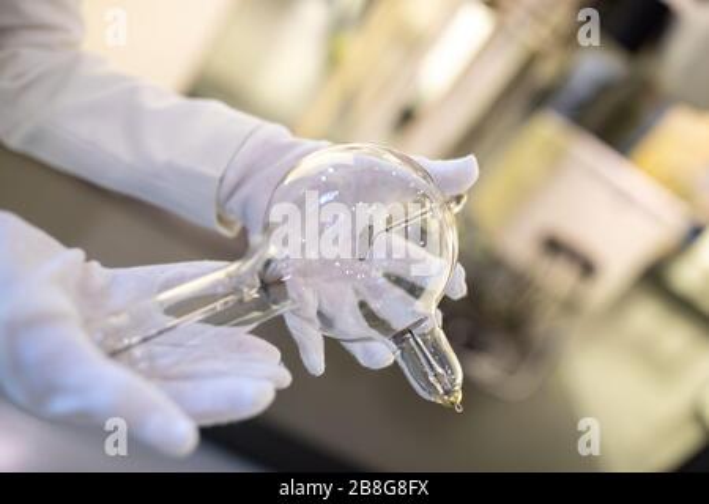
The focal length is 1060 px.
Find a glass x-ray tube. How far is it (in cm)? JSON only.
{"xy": [333, 274], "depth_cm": 51.4}
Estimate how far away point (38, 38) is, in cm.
67.3
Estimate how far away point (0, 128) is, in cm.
67.4
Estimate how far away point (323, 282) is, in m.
0.516
